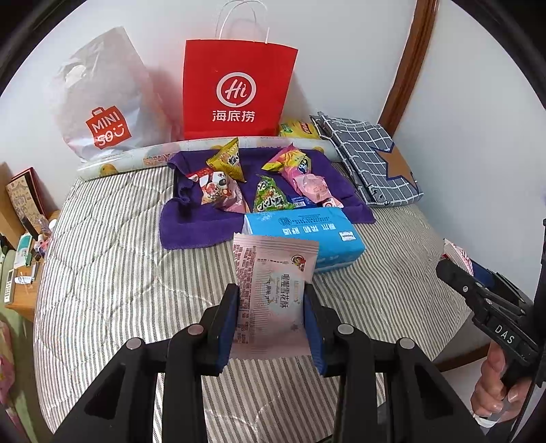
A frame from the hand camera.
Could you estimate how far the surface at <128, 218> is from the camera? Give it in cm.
The depth is 30.2 cm.
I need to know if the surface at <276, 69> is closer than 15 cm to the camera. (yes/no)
no
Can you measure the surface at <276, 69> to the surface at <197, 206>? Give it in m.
Straight line: 0.331 m.
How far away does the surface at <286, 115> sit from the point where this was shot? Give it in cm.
About 55.5 cm from the camera.
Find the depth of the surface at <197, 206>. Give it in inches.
Approximately 13.2 in.
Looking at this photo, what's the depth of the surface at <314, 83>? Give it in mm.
I'd estimate 486 mm.
